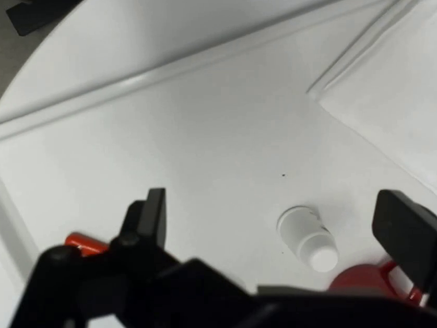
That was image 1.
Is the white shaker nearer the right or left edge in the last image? right
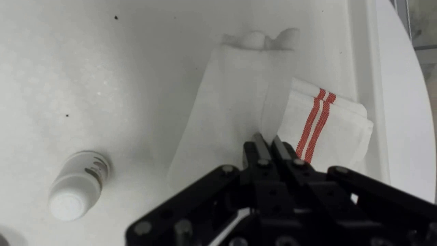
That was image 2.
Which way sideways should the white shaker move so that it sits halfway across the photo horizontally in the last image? right
